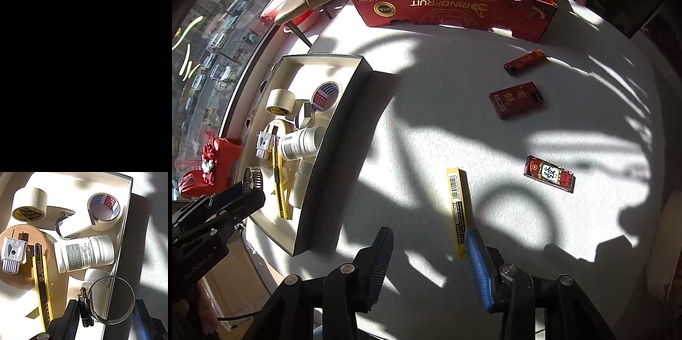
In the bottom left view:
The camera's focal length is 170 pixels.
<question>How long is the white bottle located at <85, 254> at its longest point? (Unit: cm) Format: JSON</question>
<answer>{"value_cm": 6.9}</answer>
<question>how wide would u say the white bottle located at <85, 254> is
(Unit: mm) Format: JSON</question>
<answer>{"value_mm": 38}</answer>
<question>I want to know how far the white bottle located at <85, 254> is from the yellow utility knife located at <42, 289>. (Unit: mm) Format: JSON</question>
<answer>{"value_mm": 67}</answer>
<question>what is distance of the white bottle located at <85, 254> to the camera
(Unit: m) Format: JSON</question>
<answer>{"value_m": 0.194}</answer>
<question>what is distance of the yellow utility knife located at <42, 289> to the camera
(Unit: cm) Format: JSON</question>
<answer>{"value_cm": 19.4}</answer>
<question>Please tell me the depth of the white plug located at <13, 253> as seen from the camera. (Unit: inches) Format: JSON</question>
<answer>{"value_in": 7.2}</answer>
